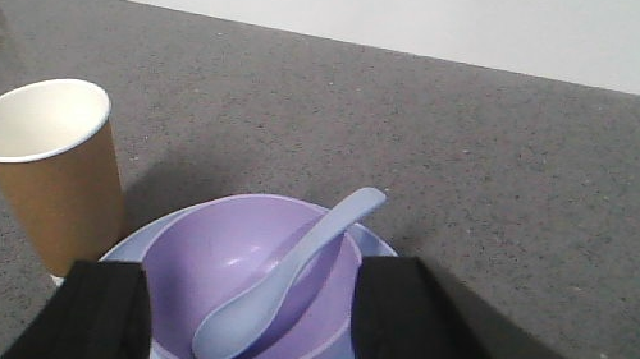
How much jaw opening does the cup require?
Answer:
76 millimeters
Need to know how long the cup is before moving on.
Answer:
127 millimeters
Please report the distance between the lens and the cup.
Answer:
375 millimeters
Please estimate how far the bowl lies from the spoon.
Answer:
56 millimeters
